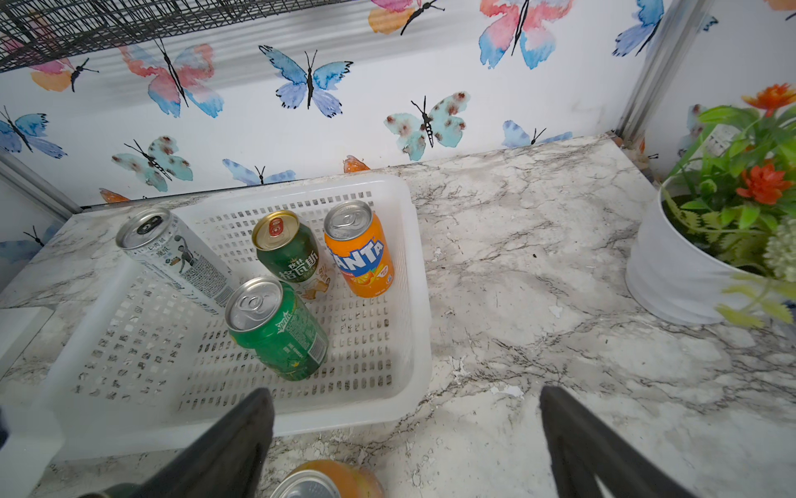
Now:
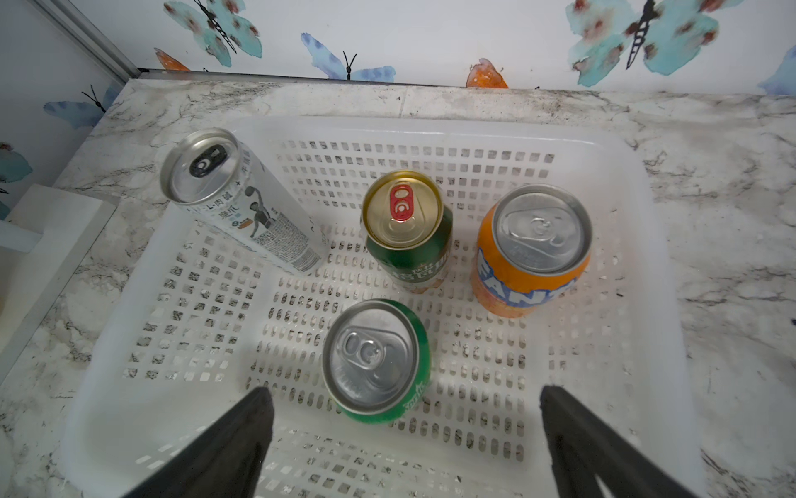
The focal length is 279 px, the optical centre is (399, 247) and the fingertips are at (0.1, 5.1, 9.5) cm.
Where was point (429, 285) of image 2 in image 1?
[314, 286]
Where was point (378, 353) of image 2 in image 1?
[259, 301]
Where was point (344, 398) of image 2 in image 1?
[238, 328]
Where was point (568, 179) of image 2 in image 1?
[382, 203]
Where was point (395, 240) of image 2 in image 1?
[272, 246]
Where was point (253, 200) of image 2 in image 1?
[180, 244]
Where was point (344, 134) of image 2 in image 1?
[246, 205]
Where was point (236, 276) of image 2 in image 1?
[169, 319]
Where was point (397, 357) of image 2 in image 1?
[270, 299]
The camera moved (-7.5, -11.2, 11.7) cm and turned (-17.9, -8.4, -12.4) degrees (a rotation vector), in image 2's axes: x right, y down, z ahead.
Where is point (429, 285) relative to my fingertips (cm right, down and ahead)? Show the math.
Same point in image 1: (314, 286)
Lens distortion: small
With the camera's turn undone = (314, 286) rotated by (17.9, 8.4, 12.4) degrees = (359, 184)
Shift in y = 184 - 285 = -101 px
Pixels from centre = 184 - 247 = -63 px
Depth = (focal length * move down - pixels from centre * move ahead) / shift = (279 * (-11.2) - (-63) * 11.7) / (-101) = (-3124.8 - (-737.1)) / (-101) = -2387.7 / (-101) = 23.6 cm
Right of the camera: about 2.5 cm
Down from the camera: about 3.0 cm
Offset = (right, down, depth) - fingertips = (2.5, 3.0, 23.6) - (0.1, 5.1, 9.5) = (2.4, -2.1, 14.1) cm
Would closing now pinch that exact spot? no
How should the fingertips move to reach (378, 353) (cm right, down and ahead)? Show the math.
Same point in image 1: (259, 301)
Lens distortion: small
With the camera's turn undone = (259, 301) rotated by (17.9, 8.4, 12.4) degrees = (308, 188)
Shift in y = 188 - 353 = -165 px
Pixels from centre = 188 - 247 = -59 px
Depth = (focal length * move down - pixels from centre * move ahead) / shift = (279 * (-11.2) - (-59) * 11.7) / (-165) = (-3124.8 - (-690.3)) / (-165) = -2434.5 / (-165) = 14.8 cm
Right of the camera: about -1.1 cm
Down from the camera: about 5.2 cm
Offset = (right, down, depth) - fingertips = (-1.1, 5.2, 14.8) - (0.1, 5.1, 9.5) = (-1.2, 0.1, 5.3) cm
Would closing now pinch that exact spot? no
